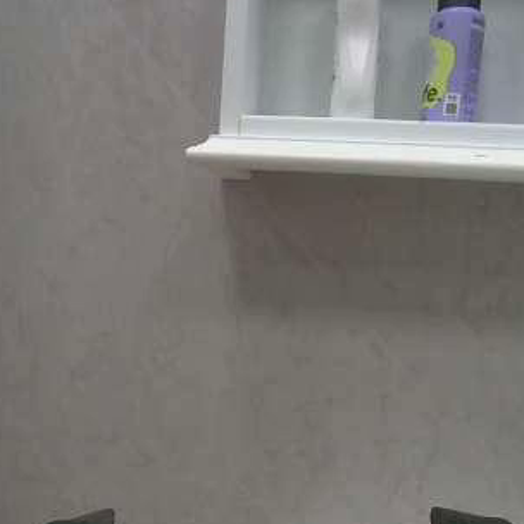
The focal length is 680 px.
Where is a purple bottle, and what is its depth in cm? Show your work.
Pixel: (449, 99)
Edges: (431, 45), (481, 50)
Size in the image = √((481 - 431)² + (50 - 45)²) = 50 px
Real size ≈ 4.0 cm
Depth = focal length · real size / size in the image = 680 · 4.0 / 50 = 54.4 cm
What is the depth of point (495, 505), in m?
0.651
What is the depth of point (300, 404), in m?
0.670
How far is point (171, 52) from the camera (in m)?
0.641
